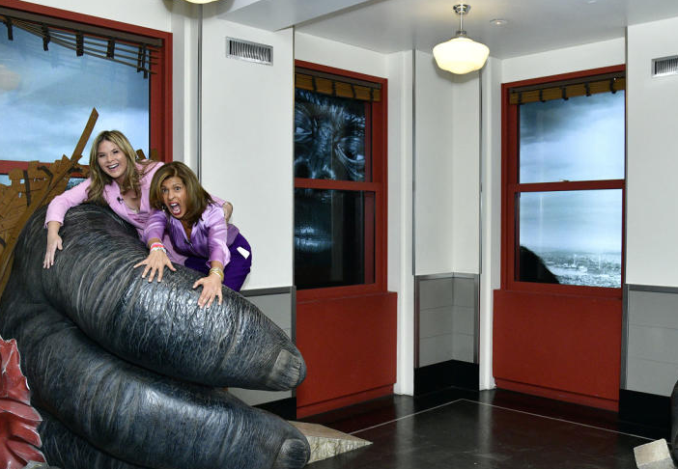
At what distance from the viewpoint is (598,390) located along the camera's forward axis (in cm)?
521

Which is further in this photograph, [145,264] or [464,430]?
[464,430]

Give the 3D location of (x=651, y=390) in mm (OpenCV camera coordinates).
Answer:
(2238, 1118, 4728)

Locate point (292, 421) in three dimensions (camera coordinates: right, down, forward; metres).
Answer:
(-0.33, 1.32, 4.78)

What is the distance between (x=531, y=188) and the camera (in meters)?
5.85

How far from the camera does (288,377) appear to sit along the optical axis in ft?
9.93

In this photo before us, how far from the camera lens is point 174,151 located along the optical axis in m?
4.52

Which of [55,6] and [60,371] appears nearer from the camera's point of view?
[60,371]

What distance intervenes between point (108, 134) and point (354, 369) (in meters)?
2.87

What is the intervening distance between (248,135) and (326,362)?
1.86m

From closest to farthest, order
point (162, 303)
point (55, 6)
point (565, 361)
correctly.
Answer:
point (162, 303) → point (55, 6) → point (565, 361)

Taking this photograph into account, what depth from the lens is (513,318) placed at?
226 inches

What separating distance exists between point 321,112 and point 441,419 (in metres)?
2.60

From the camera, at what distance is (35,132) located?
13.3 ft

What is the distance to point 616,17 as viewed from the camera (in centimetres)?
474

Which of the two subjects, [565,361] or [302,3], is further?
[565,361]

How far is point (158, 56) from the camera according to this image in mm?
4556

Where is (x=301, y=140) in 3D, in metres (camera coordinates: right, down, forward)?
(-0.29, -0.75, 5.40)

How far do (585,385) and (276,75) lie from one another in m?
3.37

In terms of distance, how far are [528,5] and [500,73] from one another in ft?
4.79

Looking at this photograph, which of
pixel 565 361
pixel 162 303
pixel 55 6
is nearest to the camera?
pixel 162 303

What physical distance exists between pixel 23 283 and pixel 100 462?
0.96 m

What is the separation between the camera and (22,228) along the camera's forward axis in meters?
3.74
